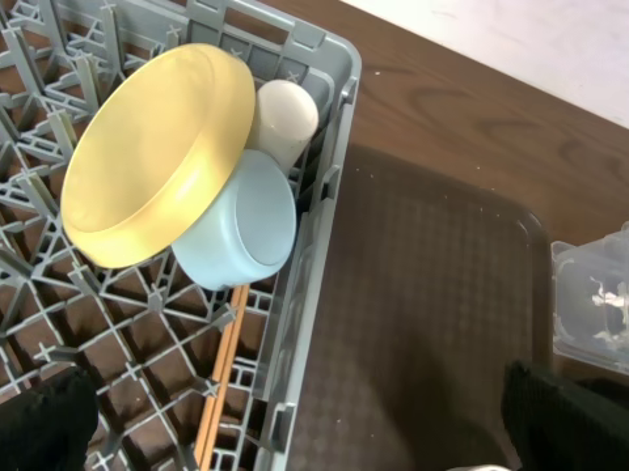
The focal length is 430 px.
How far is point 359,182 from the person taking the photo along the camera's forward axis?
0.47m

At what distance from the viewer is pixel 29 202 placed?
344mm

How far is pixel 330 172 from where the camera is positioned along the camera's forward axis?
1.166ft

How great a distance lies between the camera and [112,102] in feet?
1.08

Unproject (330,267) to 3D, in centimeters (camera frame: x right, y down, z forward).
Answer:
(1.6, 3.2, 43.1)

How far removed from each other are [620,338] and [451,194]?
253mm

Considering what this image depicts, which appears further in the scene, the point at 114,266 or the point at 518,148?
the point at 518,148

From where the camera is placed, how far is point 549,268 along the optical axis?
1.699ft

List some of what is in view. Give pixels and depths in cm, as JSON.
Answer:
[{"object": "yellow plate", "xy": [155, 149], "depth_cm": 27.0}]

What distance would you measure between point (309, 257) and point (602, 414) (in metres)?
0.28

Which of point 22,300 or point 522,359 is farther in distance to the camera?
point 522,359

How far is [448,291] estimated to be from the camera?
1.555 feet

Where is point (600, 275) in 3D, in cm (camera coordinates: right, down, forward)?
(34.7, 4.8, 53.0)

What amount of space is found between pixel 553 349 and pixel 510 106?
0.33 metres

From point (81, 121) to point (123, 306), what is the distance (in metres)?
0.18

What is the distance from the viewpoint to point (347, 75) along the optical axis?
39.3 centimetres

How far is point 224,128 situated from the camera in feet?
0.83
